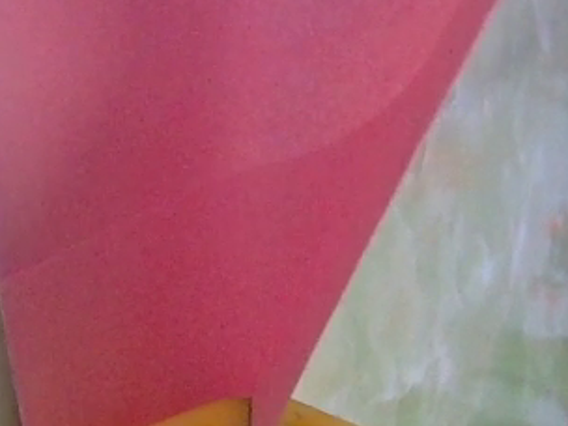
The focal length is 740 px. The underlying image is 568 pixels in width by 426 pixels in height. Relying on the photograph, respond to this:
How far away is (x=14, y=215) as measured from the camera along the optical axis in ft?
0.230

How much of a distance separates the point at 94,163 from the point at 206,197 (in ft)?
0.039

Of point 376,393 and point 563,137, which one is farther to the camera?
point 563,137

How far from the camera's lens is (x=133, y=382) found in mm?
79

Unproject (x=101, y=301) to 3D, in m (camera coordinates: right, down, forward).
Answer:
(-0.019, 0.009, 0.074)

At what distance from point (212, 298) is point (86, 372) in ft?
0.049

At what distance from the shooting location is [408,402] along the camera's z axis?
16.4 centimetres

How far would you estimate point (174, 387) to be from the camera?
8.1 centimetres

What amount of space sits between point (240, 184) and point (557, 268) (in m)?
0.223

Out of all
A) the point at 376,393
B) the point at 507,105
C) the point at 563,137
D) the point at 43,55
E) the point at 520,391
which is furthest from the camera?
the point at 563,137

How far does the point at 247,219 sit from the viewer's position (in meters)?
0.077

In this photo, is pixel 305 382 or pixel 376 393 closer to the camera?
pixel 305 382

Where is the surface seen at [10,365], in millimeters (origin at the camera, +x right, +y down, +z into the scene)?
(-28, 16, 75)

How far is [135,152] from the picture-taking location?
0.071 metres

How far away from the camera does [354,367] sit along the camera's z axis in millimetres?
141

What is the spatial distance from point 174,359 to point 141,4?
37mm

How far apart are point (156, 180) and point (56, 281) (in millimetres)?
14

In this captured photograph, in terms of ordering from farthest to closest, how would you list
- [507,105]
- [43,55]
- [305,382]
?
[507,105]
[305,382]
[43,55]

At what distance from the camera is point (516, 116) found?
22.2 centimetres

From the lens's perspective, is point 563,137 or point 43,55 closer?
point 43,55

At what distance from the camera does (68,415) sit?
77 mm

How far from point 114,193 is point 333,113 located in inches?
0.92

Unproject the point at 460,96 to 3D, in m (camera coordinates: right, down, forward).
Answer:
(0.043, -0.029, 0.182)
